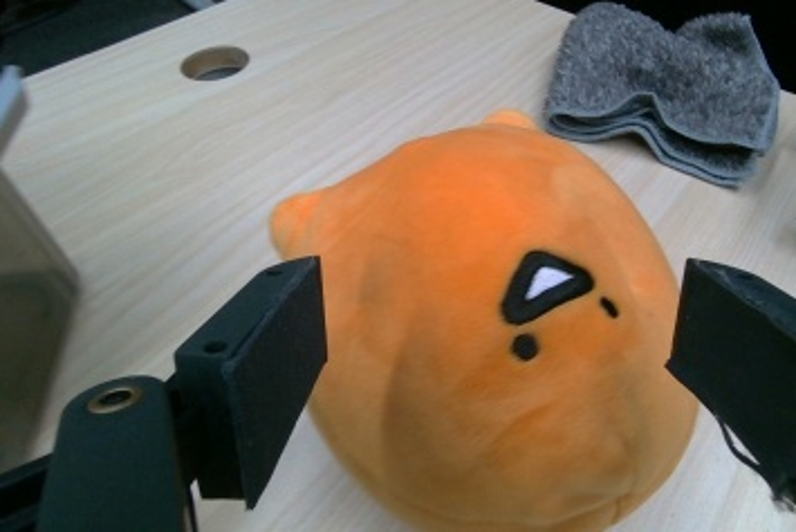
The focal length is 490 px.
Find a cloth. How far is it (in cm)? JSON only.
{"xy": [680, 88], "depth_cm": 31.3}
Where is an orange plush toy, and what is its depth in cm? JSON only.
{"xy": [505, 411], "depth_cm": 11.5}
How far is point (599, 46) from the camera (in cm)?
32.6
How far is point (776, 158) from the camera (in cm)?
30.7
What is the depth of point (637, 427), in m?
0.110
